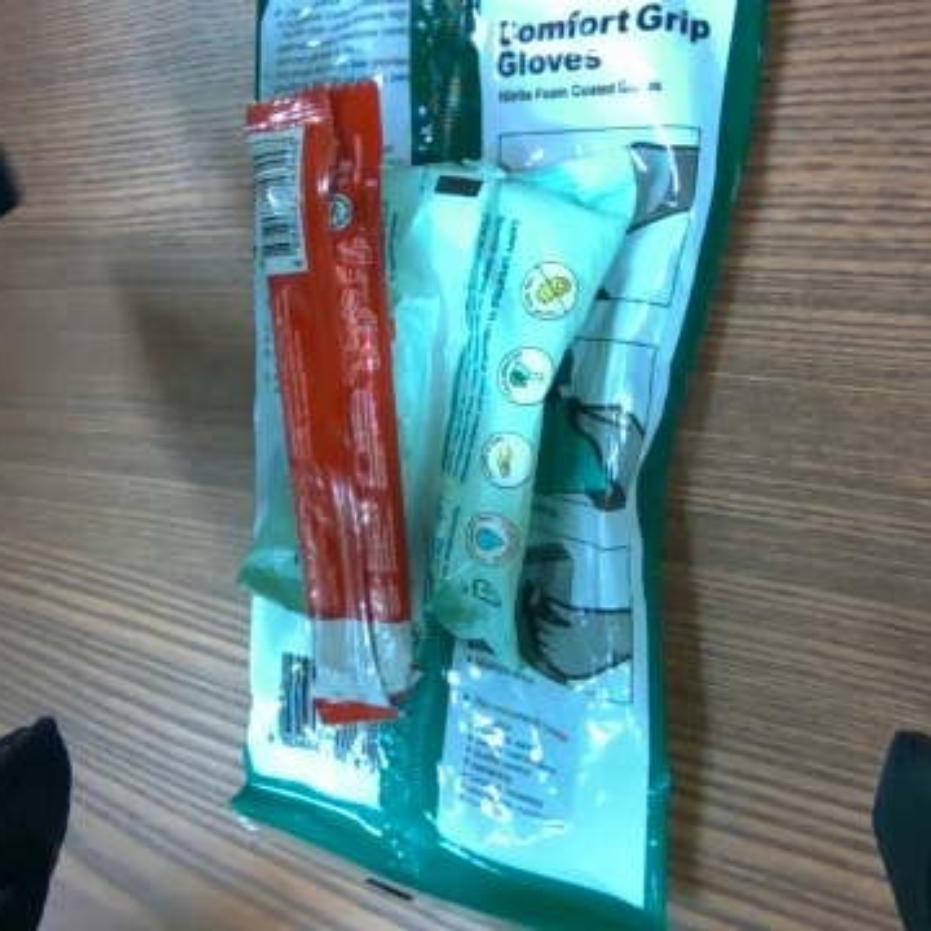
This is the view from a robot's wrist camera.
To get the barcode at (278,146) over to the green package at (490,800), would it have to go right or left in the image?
right
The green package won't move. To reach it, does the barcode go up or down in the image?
down
